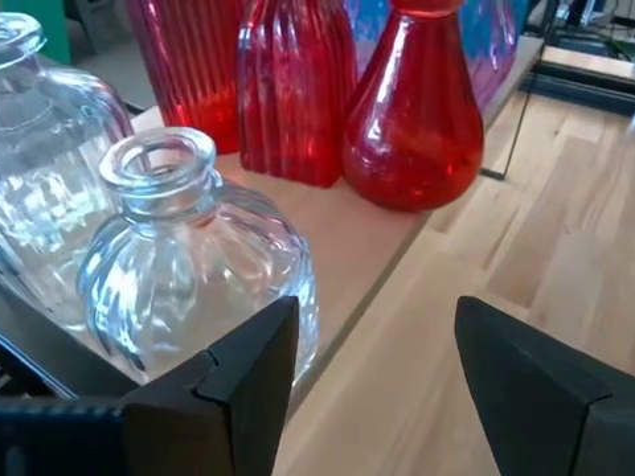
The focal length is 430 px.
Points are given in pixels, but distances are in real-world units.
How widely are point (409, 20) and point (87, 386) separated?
0.513ft

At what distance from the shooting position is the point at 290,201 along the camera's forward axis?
0.697 ft

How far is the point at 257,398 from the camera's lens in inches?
2.80

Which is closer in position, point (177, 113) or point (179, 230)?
point (179, 230)

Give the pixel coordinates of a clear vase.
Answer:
(189, 271)

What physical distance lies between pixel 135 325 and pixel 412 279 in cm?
27.9

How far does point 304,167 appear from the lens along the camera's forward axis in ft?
0.710

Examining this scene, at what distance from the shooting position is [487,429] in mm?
88

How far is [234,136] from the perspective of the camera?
0.240 meters

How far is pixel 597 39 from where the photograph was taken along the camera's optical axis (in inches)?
81.57

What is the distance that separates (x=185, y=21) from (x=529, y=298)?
1.013 ft

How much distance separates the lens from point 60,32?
2833 millimetres

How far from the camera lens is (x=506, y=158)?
1.570 feet

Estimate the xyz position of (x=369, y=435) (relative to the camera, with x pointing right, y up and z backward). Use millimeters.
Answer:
(34, -126, -270)

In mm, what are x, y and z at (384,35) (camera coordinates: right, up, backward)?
(27, 81, -170)

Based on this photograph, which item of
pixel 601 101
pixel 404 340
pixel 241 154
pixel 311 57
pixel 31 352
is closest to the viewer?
pixel 31 352

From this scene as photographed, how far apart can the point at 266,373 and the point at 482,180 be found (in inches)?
16.83

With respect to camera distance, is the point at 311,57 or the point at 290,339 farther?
the point at 311,57
